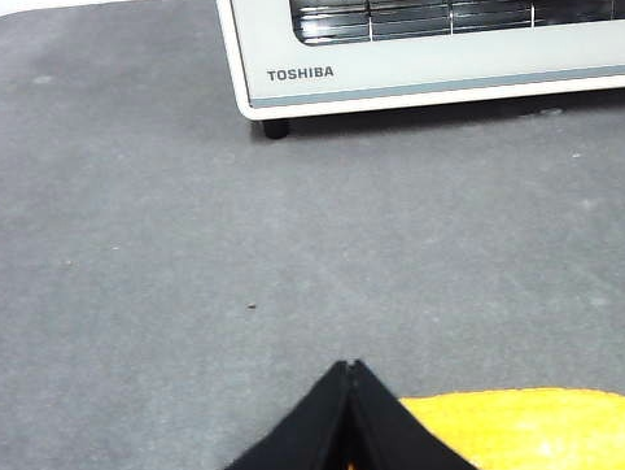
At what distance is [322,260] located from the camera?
32.4 cm

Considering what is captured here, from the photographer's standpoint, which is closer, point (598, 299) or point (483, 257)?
point (598, 299)

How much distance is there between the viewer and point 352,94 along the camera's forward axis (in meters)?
0.396

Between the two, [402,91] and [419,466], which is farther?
[402,91]

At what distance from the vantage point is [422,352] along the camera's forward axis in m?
0.264

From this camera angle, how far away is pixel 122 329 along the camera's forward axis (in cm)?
29.8

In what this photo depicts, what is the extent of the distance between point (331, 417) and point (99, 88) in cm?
50.4

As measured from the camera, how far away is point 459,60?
38.2cm

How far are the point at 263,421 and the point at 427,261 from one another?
0.124 metres

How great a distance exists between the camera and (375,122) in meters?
0.439

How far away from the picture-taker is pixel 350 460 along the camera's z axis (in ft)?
0.372

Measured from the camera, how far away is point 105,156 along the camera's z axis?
439 millimetres

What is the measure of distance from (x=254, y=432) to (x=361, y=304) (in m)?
0.084

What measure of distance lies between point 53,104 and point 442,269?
0.379 meters

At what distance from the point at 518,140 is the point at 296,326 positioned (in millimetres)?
215

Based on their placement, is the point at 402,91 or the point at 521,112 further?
the point at 521,112

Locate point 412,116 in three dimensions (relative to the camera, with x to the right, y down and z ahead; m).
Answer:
(0.075, -0.088, 0.440)

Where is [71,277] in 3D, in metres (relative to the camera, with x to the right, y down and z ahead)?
(-0.132, 0.024, 0.335)

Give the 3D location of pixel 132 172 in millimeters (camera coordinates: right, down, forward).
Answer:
(-123, -43, 418)

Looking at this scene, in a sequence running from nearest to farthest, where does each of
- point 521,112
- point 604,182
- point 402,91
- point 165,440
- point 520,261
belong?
point 165,440 → point 520,261 → point 604,182 → point 402,91 → point 521,112

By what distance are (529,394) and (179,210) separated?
25.1 cm

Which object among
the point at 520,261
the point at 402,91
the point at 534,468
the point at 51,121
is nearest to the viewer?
the point at 534,468

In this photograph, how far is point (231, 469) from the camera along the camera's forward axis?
8.5 cm
